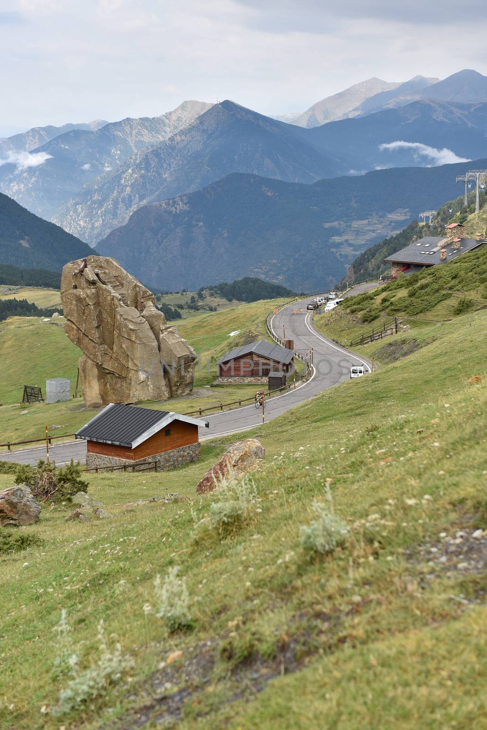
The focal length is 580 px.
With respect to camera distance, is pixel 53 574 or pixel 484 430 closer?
pixel 484 430

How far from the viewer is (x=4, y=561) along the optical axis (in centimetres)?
1878

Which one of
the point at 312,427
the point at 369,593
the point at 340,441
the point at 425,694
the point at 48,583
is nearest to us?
the point at 425,694

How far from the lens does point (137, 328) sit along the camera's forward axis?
67.4m

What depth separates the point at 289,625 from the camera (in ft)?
26.1

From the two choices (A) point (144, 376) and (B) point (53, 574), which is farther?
(A) point (144, 376)

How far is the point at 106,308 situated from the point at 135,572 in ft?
196

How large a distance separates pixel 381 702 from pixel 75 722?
4.56 metres

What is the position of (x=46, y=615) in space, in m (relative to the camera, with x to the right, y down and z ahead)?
(-4.32, 5.50, 12.80)

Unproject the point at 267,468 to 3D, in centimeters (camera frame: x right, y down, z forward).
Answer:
(71, 310, 1744)

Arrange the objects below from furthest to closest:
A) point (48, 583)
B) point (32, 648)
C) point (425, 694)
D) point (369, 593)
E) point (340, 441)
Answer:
point (340, 441) > point (48, 583) > point (32, 648) > point (369, 593) > point (425, 694)

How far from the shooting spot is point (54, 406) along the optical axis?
254 ft

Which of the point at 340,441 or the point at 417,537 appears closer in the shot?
the point at 417,537

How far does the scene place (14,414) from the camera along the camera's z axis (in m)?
75.4

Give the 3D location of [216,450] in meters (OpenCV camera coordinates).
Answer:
(-2.08, 6.57, 45.06)

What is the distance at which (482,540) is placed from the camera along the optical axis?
27.7 feet

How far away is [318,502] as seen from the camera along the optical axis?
39.8 feet

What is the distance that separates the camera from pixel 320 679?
6.72m

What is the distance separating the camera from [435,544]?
8695mm

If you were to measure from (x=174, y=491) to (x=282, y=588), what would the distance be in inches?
832

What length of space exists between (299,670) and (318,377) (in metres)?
64.2

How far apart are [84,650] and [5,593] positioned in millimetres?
6113

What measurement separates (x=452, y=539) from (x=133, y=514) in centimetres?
1545
